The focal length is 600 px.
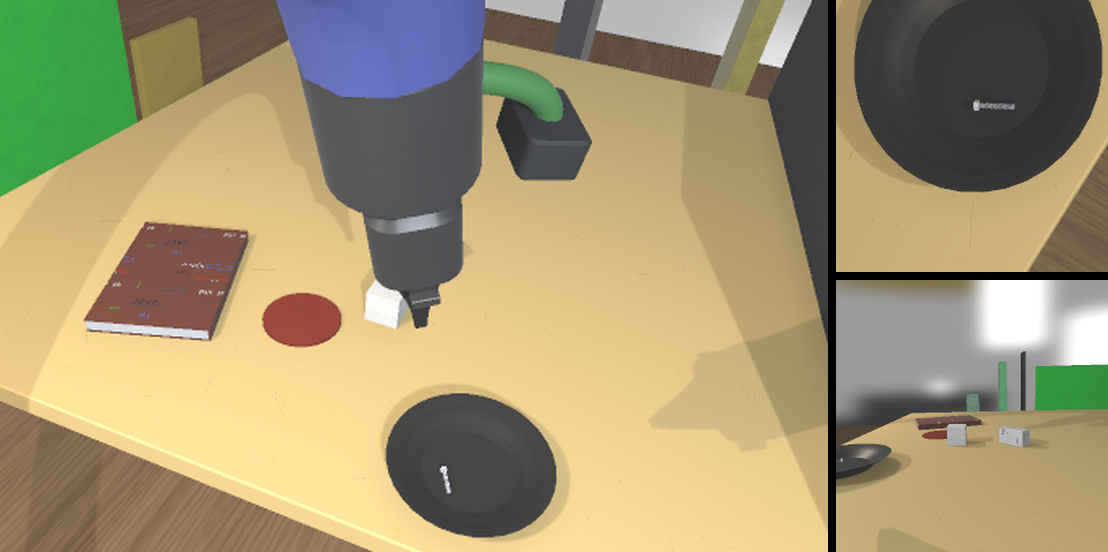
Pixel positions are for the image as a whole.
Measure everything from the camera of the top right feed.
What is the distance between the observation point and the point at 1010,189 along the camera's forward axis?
411 mm

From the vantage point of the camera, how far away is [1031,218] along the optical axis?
0.407 m

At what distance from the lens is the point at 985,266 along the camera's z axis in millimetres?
414

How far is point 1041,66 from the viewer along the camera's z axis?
0.404 meters

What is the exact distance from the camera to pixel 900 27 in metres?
0.423

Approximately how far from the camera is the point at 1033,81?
0.405 metres

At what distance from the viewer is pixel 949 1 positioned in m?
0.421
